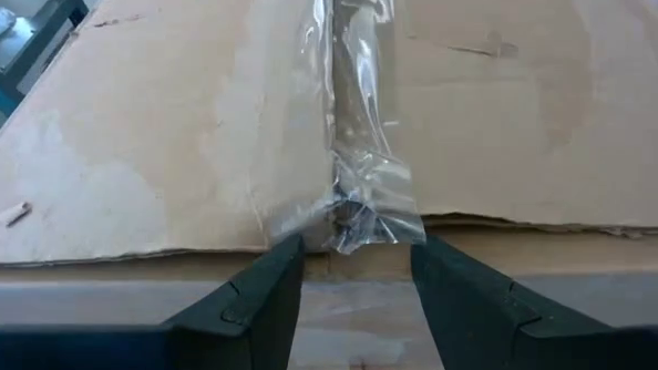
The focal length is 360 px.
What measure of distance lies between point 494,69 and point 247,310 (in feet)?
0.487

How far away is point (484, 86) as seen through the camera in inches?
5.93

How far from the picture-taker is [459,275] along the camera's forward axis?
0.251 feet

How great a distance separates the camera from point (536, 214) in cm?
11.0

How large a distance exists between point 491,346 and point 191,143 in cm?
12.9

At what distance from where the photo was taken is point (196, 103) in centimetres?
16.4

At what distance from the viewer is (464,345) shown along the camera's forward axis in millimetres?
73

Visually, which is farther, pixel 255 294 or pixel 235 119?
pixel 235 119

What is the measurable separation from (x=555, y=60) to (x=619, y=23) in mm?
46

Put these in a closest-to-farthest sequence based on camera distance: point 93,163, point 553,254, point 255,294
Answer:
point 255,294 → point 553,254 → point 93,163

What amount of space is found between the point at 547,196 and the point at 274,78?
0.119m

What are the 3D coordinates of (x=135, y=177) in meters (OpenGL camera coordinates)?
(-0.076, 0.003, -0.139)

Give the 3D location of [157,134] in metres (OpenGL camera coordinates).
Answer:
(-0.074, 0.022, -0.154)

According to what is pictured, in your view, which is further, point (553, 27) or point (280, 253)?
point (553, 27)

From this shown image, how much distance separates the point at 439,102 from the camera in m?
0.146

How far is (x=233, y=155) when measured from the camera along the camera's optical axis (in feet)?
0.455

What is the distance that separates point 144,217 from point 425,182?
97 mm

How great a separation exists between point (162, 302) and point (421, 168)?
9.6cm

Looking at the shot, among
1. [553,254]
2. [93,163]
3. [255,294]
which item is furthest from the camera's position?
[93,163]

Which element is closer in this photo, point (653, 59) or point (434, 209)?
point (434, 209)

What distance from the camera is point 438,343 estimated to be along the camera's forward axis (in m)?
0.087

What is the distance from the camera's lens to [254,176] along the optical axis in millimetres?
128

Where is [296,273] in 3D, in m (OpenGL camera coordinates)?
(-0.008, -0.021, -0.086)
